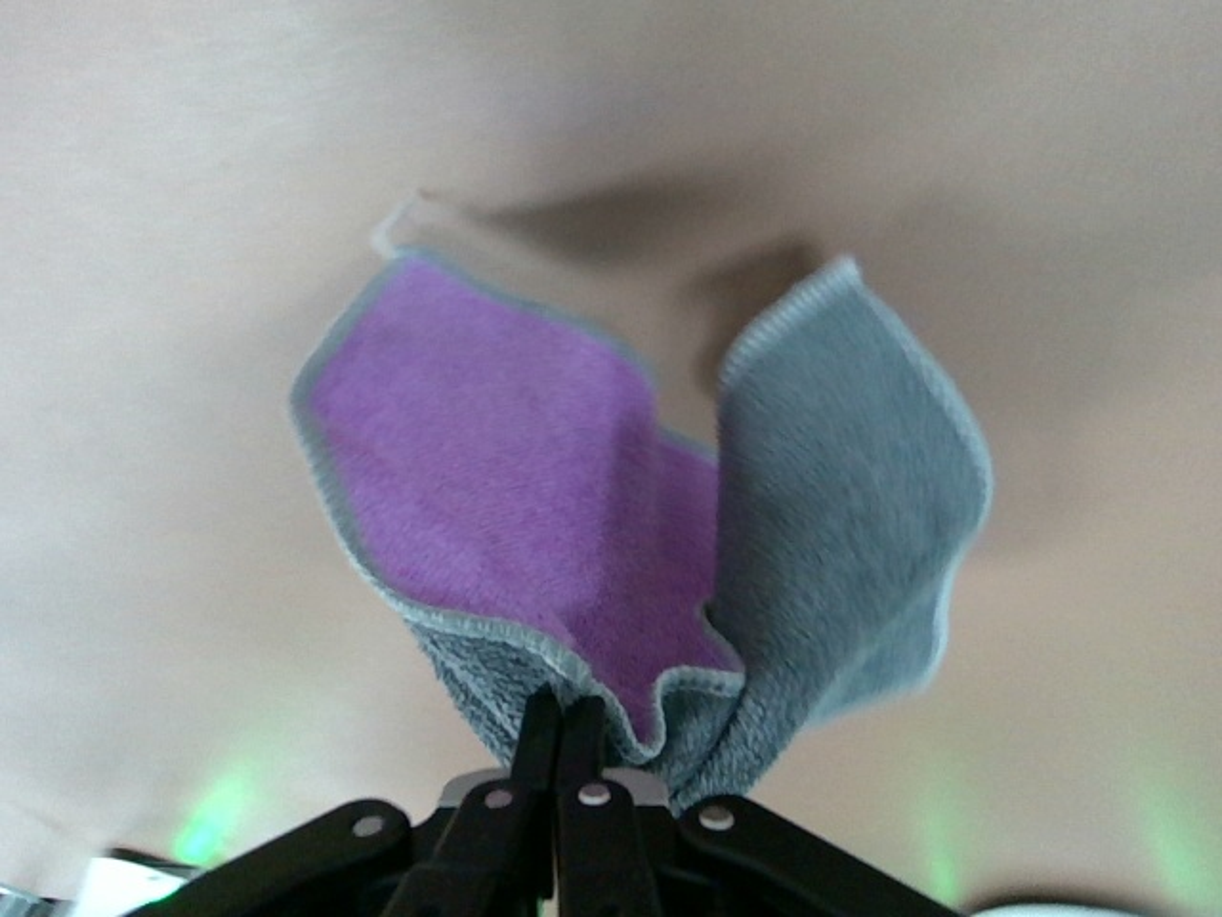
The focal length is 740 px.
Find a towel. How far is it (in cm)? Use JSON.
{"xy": [745, 597], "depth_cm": 17.2}
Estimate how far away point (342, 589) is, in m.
0.405
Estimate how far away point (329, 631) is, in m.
0.440
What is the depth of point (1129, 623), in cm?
30.0
